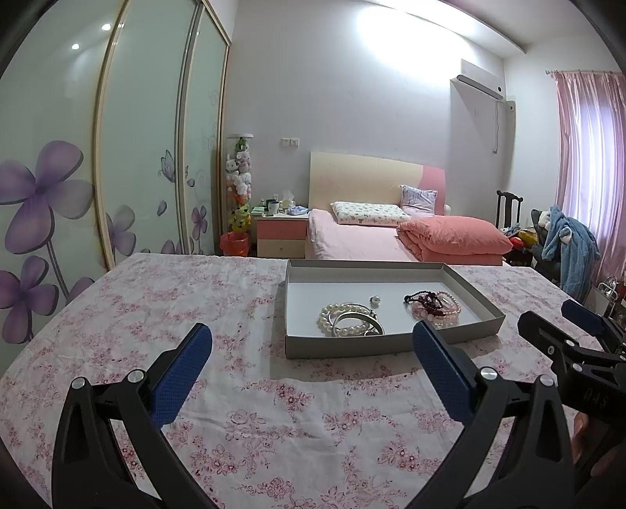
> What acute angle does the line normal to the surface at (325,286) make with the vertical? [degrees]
3
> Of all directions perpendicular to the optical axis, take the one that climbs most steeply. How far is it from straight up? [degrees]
21
